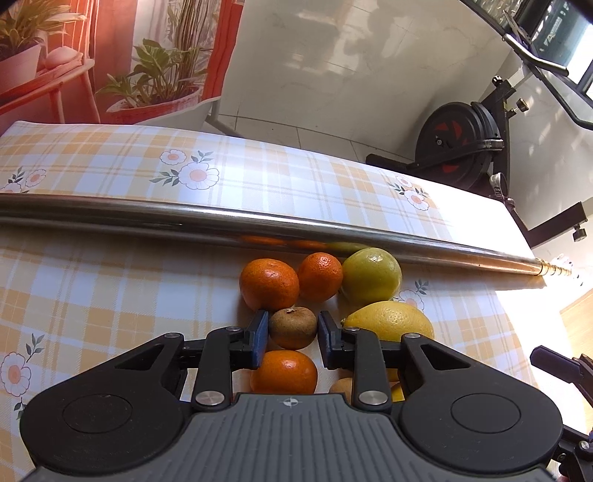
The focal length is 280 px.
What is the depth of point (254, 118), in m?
1.216
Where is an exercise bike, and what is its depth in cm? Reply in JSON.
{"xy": [460, 148], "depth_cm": 93.4}
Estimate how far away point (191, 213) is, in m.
0.182
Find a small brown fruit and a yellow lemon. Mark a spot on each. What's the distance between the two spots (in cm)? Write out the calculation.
Small brown fruit: at (292, 328), depth ≈ 14.1 cm
Yellow lemon: at (388, 321), depth ≈ 15.5 cm
Offset across the image ≈ 5.7 cm
Depth offset = 15.5 − 14.1 = 1.4 cm
Total distance = √(offset across the image² + depth offset²) = √(5.7² + 1.4²) = 5.9 cm
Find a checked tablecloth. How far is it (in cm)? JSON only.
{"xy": [111, 289], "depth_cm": 15.9}
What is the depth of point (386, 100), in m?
1.168
